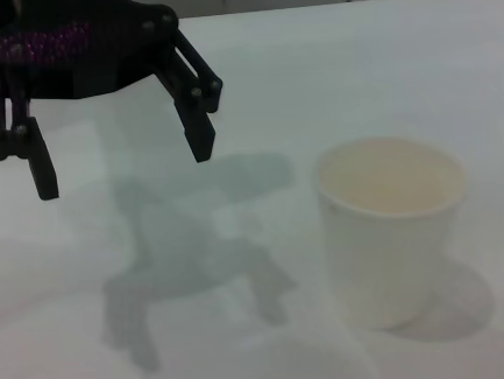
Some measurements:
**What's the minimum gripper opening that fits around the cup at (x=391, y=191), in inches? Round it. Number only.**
2

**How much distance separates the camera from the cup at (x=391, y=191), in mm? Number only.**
368

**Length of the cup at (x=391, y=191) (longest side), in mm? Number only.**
99

